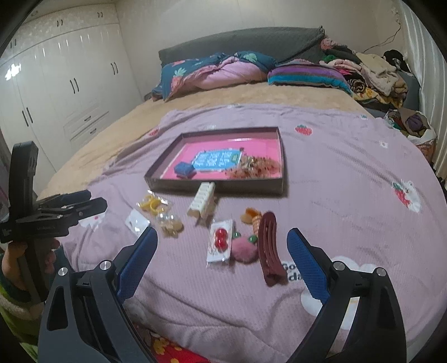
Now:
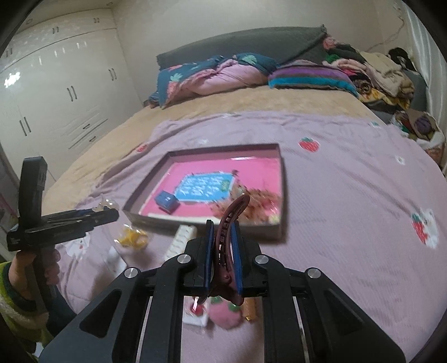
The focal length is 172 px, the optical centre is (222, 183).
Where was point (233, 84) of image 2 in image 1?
[234, 80]
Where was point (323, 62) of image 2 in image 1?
[320, 62]
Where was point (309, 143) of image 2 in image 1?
[304, 129]
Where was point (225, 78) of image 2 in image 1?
[227, 74]
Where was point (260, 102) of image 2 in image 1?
[260, 96]
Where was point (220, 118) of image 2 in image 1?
[224, 108]
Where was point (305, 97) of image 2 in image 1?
[301, 93]
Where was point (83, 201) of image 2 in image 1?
[96, 179]
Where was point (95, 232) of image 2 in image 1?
[113, 202]
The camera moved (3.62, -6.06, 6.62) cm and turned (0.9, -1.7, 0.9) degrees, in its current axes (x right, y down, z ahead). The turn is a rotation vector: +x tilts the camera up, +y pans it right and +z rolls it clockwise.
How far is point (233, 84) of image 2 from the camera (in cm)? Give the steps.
In image 1: (234, 80)
Lens distortion: too large to triangulate
Depth by eye ≈ 113.1 cm
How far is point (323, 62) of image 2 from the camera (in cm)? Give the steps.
In image 1: (320, 62)
Lens distortion: too large to triangulate
Depth by eye ≈ 126.6 cm
